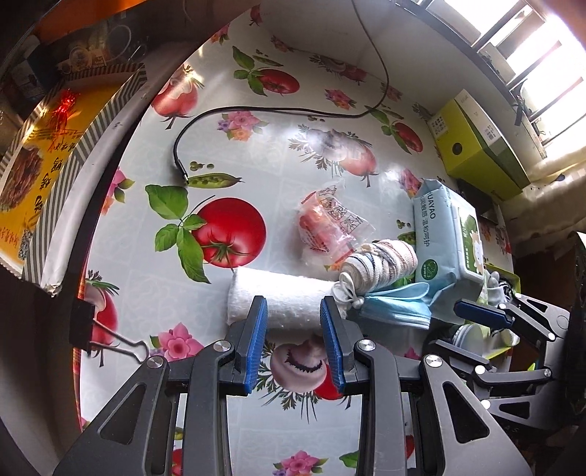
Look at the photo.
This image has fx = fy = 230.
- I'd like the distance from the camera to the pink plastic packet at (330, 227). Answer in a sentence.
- From where the picture was taken, the pink plastic packet at (330, 227) is about 19.4 centimeters away.
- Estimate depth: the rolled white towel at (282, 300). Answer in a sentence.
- The rolled white towel at (282, 300) has a depth from the camera of 17.6 centimeters.
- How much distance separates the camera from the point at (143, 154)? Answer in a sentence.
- The depth of the point at (143, 154) is 18.3 centimeters.
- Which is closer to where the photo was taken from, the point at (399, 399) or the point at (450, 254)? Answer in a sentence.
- Comparing how far the point at (399, 399) and the point at (450, 254) are from the camera, the nearer is the point at (399, 399).
